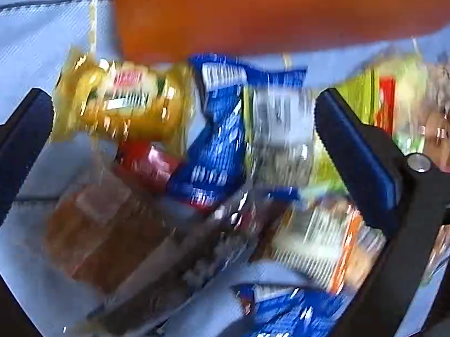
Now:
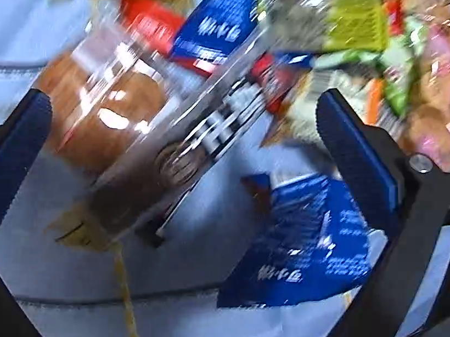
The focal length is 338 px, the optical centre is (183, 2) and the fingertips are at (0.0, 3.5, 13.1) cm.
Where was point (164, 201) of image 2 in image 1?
[161, 315]
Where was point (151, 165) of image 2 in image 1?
[149, 297]
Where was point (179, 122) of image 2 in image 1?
[173, 266]
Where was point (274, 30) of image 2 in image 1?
[262, 175]
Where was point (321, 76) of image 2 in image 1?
[302, 218]
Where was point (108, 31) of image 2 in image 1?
[107, 181]
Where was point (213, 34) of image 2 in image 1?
[204, 179]
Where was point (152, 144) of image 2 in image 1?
[149, 282]
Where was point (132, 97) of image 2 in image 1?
[130, 241]
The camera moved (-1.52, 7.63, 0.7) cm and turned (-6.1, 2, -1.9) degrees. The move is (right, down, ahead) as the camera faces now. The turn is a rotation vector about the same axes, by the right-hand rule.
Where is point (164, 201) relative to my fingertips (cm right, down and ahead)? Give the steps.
In image 1: (161, 315)
Lens distortion: too large to triangulate
Depth ≈ 14.9 cm
Right of the camera ≈ -0.9 cm
Down from the camera ≈ 10.0 cm
From the fingertips = (right, down, depth) - fingertips = (-0.9, 10.0, 14.9) - (0.0, 3.5, 13.1) = (-0.9, 6.5, 1.8) cm
Would the fingertips close on that exact spot? no
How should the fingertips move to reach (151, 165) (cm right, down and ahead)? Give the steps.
In image 1: (149, 297)
Lens distortion: too large to triangulate
Depth ≈ 14.7 cm
Right of the camera ≈ -1.5 cm
Down from the camera ≈ 7.8 cm
From the fingertips = (right, down, depth) - fingertips = (-1.5, 7.8, 14.7) - (0.0, 3.5, 13.1) = (-1.5, 4.3, 1.6) cm
Would the fingertips close on that exact spot? no
